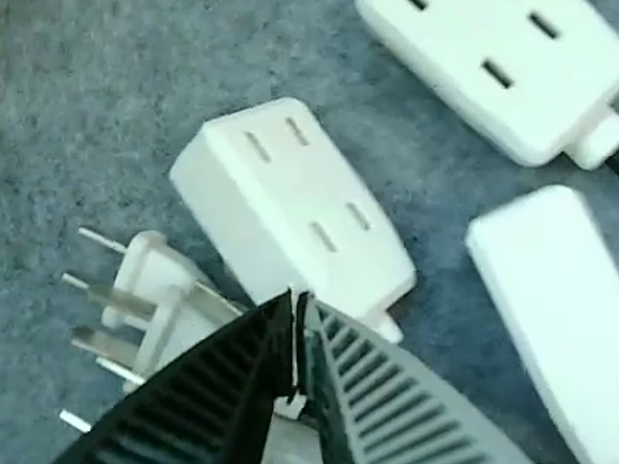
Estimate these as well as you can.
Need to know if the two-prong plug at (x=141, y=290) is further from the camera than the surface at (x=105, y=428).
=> yes
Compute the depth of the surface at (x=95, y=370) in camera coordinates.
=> I'd estimate 16.2 cm.
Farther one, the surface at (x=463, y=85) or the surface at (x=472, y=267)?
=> the surface at (x=472, y=267)
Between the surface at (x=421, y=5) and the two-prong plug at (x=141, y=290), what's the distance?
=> It comes to 8.7 cm.
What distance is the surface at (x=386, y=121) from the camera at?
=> It's about 14.1 cm away.
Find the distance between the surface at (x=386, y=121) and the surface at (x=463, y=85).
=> Looks like 2.6 cm.
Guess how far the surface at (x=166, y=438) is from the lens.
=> 9.2 cm from the camera.
